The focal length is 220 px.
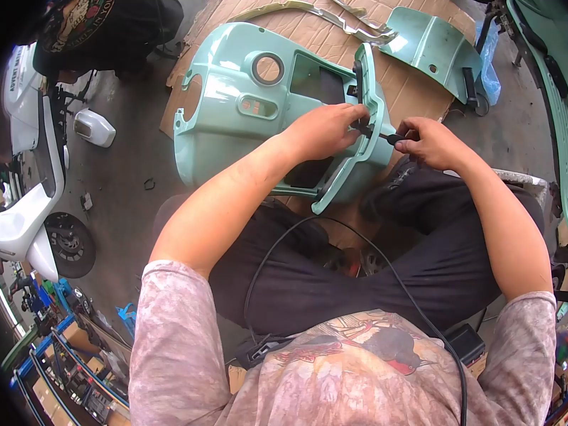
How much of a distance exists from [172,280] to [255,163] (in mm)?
173

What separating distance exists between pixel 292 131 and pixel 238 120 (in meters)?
0.119

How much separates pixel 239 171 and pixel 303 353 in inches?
9.37

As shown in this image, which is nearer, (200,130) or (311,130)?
(311,130)

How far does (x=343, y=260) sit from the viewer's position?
673 mm

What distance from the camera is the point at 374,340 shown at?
0.248 m

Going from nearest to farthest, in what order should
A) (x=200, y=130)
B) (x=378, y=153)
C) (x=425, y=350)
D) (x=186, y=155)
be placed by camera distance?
(x=425, y=350), (x=200, y=130), (x=186, y=155), (x=378, y=153)

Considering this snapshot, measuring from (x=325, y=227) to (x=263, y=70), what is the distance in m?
0.562

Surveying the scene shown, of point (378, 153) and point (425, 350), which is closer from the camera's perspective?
point (425, 350)

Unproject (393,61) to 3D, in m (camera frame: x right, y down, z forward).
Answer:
(0.325, -0.476, 0.498)

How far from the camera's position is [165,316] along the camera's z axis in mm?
173

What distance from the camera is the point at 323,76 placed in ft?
1.627

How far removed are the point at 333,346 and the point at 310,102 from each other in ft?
1.531

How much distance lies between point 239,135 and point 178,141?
0.402ft

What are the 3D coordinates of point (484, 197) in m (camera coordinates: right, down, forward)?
(0.262, -0.024, 0.199)

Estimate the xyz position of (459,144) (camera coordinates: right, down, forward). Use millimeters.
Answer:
(245, -101, 227)

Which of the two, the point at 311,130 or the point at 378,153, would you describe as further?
the point at 378,153

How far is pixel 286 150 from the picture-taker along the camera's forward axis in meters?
0.288

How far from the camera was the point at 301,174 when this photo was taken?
0.595 m

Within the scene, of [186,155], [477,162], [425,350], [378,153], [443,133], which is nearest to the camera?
[425,350]

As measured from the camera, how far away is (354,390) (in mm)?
157

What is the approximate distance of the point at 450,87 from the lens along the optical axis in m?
0.426

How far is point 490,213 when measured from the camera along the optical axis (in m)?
0.190
